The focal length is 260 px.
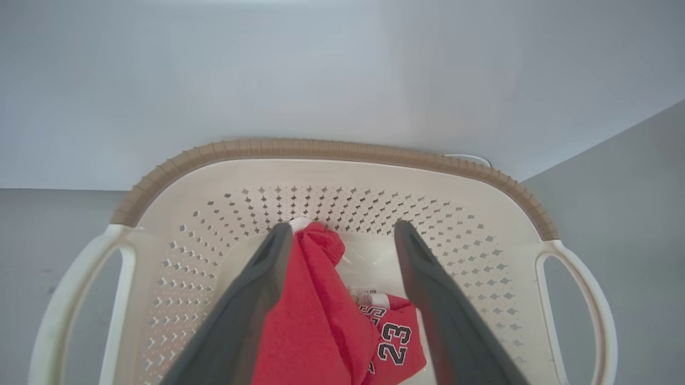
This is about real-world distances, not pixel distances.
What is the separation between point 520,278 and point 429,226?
0.09m

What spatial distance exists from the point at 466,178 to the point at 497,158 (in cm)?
9.3

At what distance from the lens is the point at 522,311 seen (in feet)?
0.59

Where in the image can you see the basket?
[332,147]

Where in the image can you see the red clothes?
[316, 331]

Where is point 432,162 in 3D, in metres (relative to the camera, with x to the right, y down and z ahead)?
(0.070, -0.035, 0.204)

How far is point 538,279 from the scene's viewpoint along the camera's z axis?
172mm

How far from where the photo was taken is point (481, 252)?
0.690 ft

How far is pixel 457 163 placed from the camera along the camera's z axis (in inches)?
7.89

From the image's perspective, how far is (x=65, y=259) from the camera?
9.28 inches

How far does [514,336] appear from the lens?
0.18 meters

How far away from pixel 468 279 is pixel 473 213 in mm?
58

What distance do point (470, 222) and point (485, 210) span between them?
0.02 m

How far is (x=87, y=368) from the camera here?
8.66 inches

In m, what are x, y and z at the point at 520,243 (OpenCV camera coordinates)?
(0.127, 0.026, 0.184)

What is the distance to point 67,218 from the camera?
24.6 centimetres
